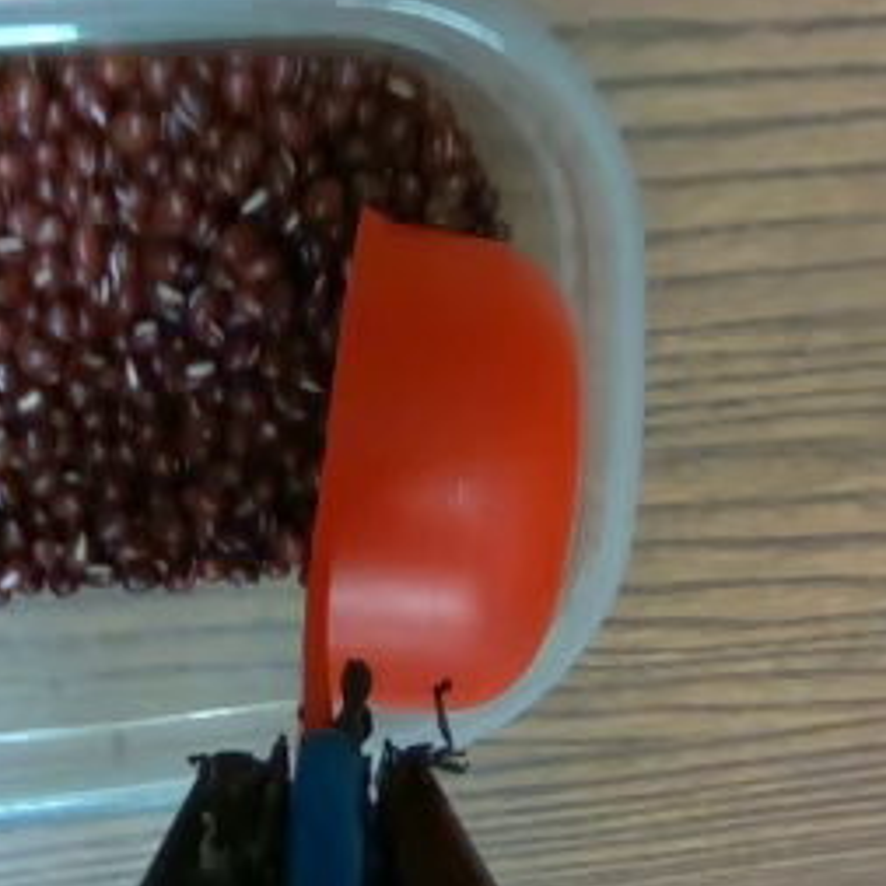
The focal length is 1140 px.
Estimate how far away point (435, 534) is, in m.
0.119
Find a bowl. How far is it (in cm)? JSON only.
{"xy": [26, 709], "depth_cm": 24.0}
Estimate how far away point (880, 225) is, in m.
0.230
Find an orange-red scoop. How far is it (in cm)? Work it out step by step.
Position in the image: (453, 435)
Opposite edges: (420, 706), (481, 241)
Apparent size = sqrt((481 - 420)^2 + (706 - 241)^2) = 469 px
Real size ≈ 5.4 cm
Depth = focal length * real size / apparent size = 1140 * 5.4 / 469 = 13.1 cm
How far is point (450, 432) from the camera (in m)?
0.120
